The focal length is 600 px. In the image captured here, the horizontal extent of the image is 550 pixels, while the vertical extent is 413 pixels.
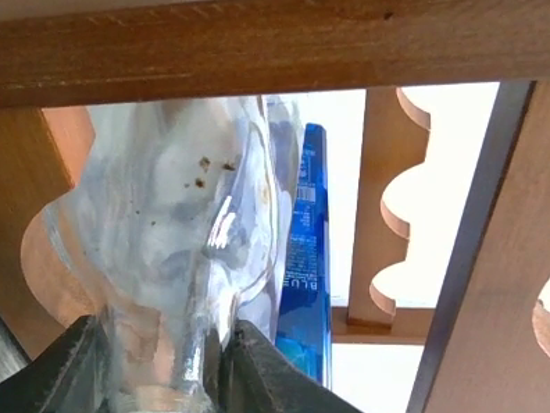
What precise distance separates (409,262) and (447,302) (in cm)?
32.3

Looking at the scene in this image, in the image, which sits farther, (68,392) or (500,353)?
(500,353)

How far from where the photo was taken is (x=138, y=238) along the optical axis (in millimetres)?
123

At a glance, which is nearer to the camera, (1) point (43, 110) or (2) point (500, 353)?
(1) point (43, 110)

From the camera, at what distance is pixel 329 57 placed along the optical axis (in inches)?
3.21

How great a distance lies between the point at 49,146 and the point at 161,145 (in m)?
0.03

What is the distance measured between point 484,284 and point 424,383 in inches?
1.98

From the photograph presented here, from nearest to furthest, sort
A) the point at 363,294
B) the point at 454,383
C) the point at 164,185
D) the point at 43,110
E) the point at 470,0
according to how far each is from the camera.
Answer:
the point at 470,0 < the point at 43,110 < the point at 164,185 < the point at 454,383 < the point at 363,294

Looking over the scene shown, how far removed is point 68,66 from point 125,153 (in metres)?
0.04

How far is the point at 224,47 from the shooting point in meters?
0.08

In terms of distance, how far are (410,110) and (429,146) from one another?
0.03m

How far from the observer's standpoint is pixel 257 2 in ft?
0.25

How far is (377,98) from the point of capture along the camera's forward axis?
35.0 centimetres

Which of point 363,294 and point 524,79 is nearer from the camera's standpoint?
point 524,79

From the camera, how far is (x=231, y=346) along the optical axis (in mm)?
125

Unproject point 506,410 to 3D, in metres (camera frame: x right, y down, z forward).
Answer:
(0.060, 0.054, 0.166)

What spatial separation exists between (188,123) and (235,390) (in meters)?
0.06

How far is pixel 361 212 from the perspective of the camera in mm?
415

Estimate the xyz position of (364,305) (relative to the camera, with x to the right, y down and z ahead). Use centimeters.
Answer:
(7.0, 8.0, 49.7)

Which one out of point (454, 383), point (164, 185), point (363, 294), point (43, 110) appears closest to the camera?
point (43, 110)

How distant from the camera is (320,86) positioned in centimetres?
8.5

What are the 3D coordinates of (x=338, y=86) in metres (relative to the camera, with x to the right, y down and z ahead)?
(0.008, -0.016, 0.085)

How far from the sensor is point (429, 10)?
7.8cm
